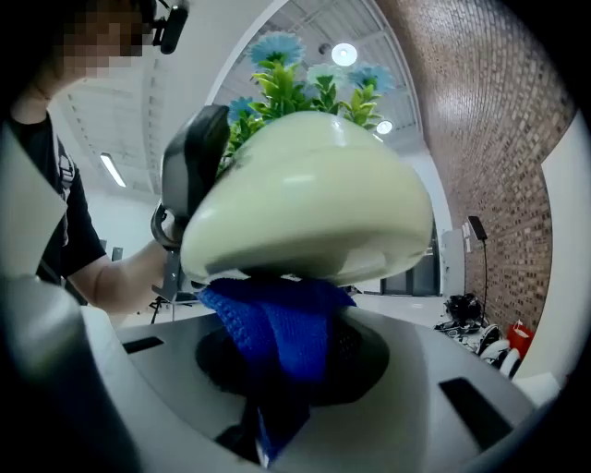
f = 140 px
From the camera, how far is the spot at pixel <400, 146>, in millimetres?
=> The spot at pixel <400, 146> sits about 3951 mm away.
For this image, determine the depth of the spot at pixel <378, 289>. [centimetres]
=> 406.2 cm, roughly.
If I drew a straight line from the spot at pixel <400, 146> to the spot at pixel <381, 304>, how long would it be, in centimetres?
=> About 538.1 cm apart.
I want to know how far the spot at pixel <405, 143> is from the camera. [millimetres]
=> About 3796 mm from the camera.
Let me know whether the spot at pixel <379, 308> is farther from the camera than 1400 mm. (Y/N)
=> Y
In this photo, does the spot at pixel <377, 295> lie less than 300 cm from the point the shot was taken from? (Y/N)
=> N
